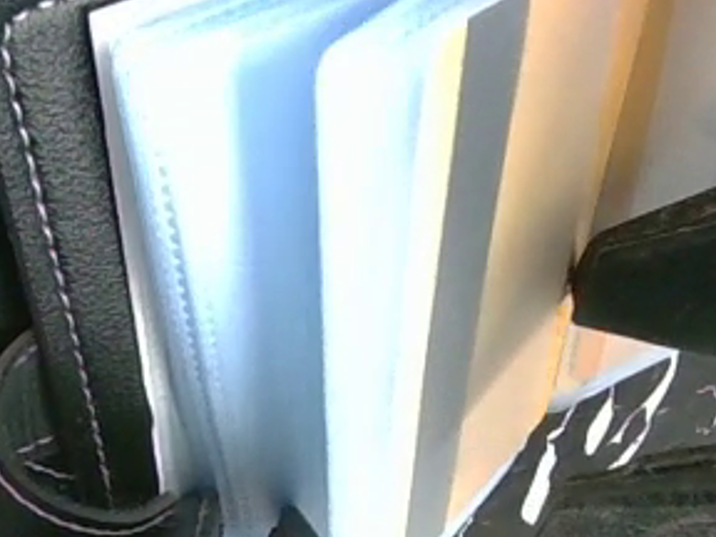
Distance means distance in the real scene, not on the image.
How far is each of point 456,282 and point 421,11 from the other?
0.04m

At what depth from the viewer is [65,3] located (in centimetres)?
9.4

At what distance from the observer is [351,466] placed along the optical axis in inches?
5.32

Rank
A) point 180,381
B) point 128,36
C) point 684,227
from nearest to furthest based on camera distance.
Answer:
point 128,36 < point 180,381 < point 684,227

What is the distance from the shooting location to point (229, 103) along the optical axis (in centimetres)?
10.3

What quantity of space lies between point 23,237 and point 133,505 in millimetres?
44

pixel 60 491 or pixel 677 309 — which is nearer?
pixel 60 491

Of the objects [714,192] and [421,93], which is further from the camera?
[714,192]

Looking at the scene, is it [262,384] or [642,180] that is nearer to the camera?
[262,384]

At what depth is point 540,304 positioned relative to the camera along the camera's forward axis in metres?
0.15

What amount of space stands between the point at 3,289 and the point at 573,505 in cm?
7.2

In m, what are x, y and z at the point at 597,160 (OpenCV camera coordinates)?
(0.033, -0.015, 0.143)

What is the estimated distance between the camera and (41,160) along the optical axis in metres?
0.10

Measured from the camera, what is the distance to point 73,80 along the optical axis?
98mm

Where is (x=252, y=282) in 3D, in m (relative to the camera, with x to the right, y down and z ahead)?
(-0.013, 0.002, 0.117)

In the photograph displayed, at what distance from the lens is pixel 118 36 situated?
0.315 feet

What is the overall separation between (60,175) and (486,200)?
5.5 centimetres

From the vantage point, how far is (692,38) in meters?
0.14

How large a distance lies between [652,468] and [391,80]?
0.05 meters

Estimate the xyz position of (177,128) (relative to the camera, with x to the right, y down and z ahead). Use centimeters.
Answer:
(-1.9, -1.4, 10.1)

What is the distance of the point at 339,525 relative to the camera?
13.6cm

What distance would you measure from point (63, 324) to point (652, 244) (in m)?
0.09

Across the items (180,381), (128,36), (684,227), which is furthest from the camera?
(684,227)
